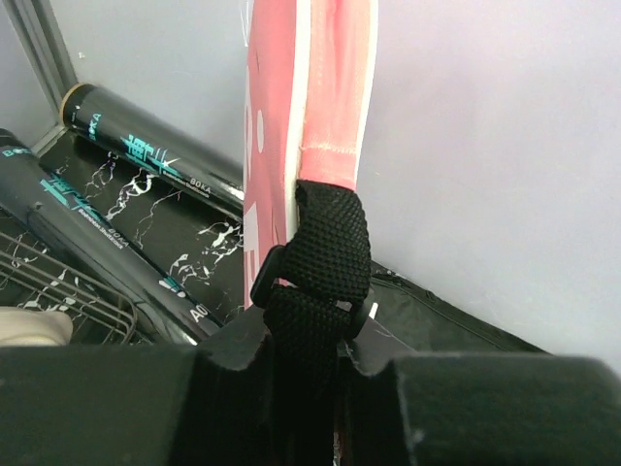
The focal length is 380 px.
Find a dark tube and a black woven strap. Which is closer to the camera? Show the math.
Dark tube: pixel (42, 201), depth ≈ 39.3 cm
Black woven strap: pixel (326, 257), depth ≈ 9.0 cm
Comparison: 9.0 < 39.3
Closer: black woven strap
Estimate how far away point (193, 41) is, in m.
0.36
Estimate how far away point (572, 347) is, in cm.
53.9
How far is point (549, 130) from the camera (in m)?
0.29
